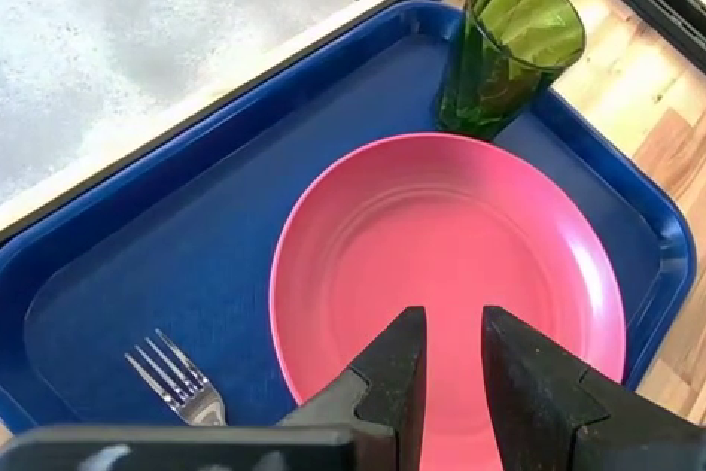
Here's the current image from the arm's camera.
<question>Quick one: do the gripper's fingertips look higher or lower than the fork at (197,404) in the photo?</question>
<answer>Higher</answer>
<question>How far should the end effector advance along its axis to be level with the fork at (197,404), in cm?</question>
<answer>13.8 cm</answer>
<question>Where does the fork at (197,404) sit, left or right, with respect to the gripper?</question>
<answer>Left</answer>
